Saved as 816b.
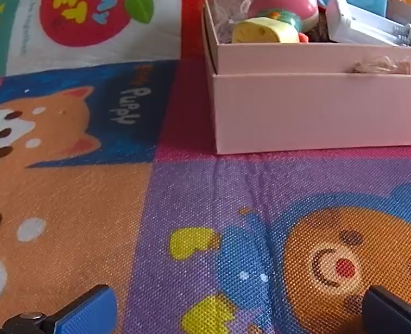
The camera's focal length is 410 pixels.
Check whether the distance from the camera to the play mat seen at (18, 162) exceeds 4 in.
yes

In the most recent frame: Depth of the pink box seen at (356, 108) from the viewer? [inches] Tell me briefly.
9.0 in.

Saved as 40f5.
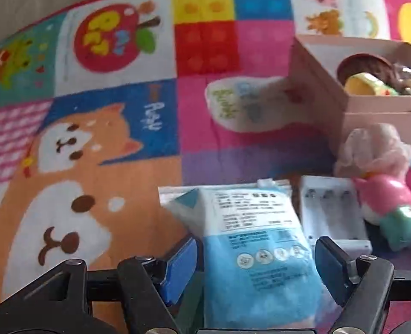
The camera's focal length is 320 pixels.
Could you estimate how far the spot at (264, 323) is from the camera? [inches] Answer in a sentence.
It's roughly 4.2 in from the lens.

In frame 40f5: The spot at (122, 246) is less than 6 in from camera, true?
no

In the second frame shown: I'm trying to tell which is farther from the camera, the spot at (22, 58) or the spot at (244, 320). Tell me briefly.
The spot at (22, 58).

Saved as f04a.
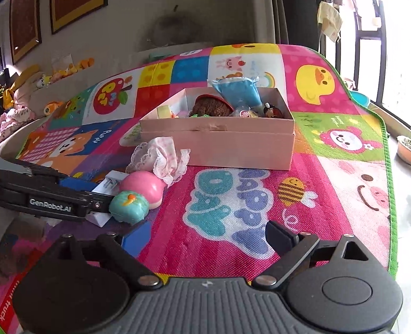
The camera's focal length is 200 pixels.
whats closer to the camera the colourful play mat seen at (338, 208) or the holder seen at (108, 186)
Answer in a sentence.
The colourful play mat is the nearer one.

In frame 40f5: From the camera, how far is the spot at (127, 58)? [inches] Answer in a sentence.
The spot at (127, 58) sits about 18.2 in away.

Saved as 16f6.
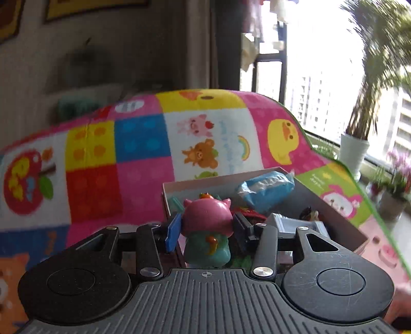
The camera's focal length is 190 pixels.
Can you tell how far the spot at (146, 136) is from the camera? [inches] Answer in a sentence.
It's roughly 13.1 in from the lens.

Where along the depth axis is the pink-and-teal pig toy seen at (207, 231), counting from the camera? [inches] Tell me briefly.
Approximately 5.0 in.

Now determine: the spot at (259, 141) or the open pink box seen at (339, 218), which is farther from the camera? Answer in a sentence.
The spot at (259, 141) is more distant.

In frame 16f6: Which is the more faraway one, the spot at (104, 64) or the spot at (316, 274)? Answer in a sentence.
That would be the spot at (104, 64).

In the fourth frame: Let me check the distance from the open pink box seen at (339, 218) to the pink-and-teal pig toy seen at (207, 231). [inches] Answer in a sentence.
The distance is about 6.9 in.

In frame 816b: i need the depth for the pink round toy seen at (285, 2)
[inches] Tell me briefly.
Roughly 9.7 in from the viewpoint.

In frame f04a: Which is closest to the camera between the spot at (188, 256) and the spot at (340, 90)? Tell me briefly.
Should be the spot at (188, 256).

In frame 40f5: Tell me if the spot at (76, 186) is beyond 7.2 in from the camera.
yes

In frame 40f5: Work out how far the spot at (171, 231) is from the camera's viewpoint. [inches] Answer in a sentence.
The spot at (171, 231) sits about 9.4 in away.

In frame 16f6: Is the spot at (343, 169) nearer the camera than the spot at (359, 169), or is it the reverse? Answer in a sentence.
The spot at (343, 169) is nearer the lens.

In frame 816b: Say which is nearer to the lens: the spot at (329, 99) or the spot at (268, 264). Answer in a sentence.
The nearer one is the spot at (268, 264).

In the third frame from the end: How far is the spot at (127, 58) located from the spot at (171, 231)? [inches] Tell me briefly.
About 12.7 in apart.

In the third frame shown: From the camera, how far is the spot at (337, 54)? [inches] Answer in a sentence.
The depth is 97.8 in.

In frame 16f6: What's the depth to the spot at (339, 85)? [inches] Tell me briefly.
Approximately 63.2 in.

